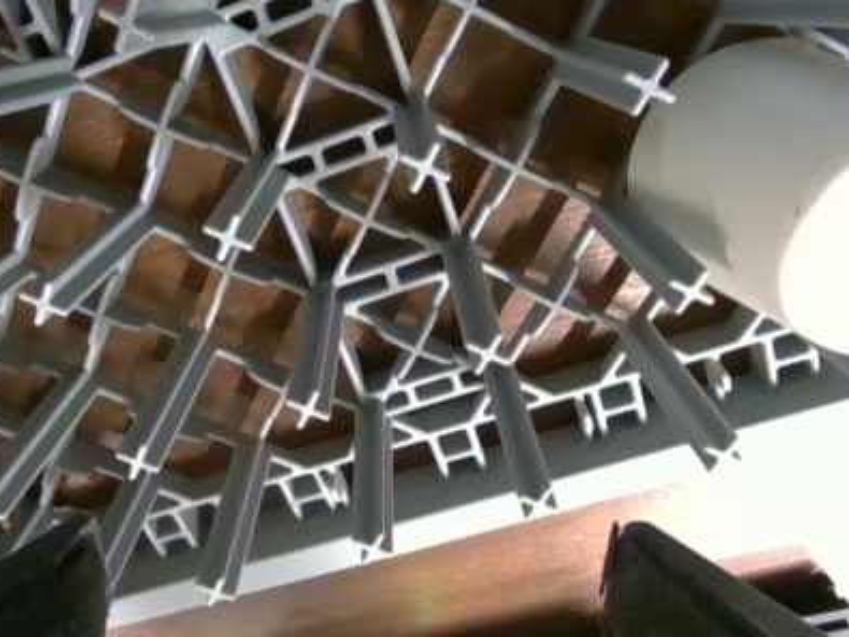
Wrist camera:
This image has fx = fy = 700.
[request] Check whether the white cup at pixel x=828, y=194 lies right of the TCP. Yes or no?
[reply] yes
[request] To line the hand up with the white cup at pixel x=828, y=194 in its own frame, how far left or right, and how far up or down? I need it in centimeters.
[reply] right 10.2 cm, then up 2.9 cm
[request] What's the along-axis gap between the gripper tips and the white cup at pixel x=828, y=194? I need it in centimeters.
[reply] approximately 7.6 cm
